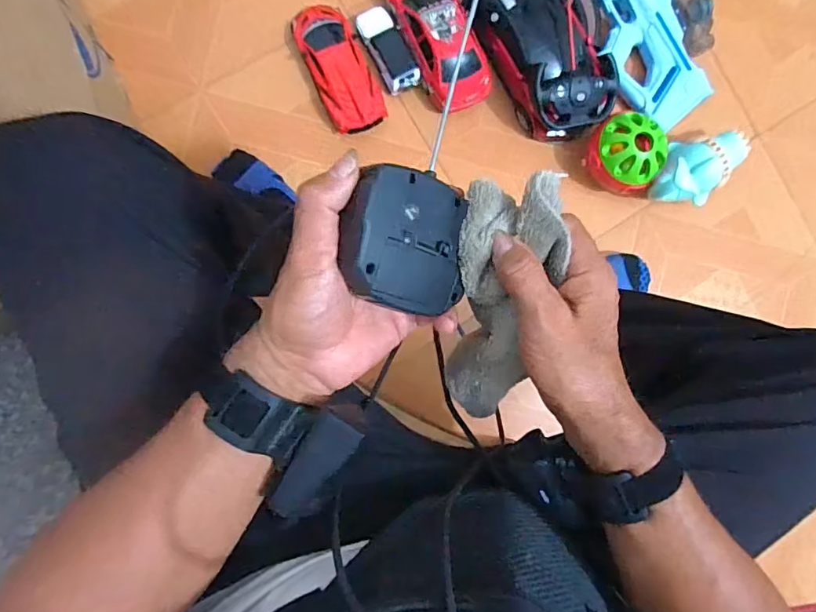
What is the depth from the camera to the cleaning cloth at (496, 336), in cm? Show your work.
Edges: (500, 188), (474, 418)
Physical size across the view ≈ 15.4 cm
Size in pixels = √((500 − 474)² + (418 − 188)²) = 231 px
Focal length ≈ 520 px
Depth = focal length × physical size ÷ size in pixels = 520 × 15.4 ÷ 231 = 34.7 cm
